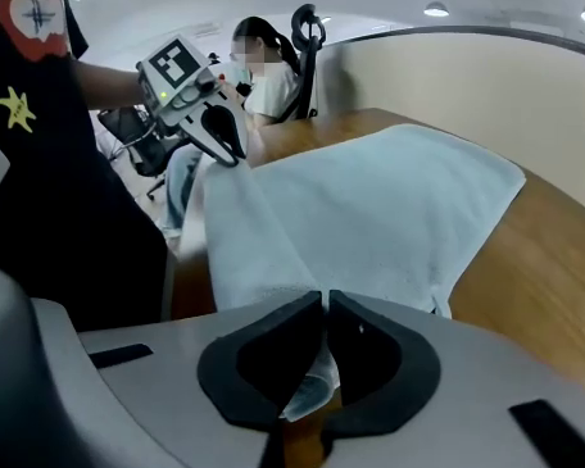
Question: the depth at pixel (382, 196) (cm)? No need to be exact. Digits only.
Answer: 22

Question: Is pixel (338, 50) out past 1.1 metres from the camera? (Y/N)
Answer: N

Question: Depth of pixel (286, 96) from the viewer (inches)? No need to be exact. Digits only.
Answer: 27

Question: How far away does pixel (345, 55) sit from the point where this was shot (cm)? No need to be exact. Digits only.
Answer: 59

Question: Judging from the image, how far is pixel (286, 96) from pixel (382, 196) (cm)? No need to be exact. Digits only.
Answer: 70

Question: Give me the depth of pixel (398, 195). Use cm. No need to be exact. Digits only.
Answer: 21

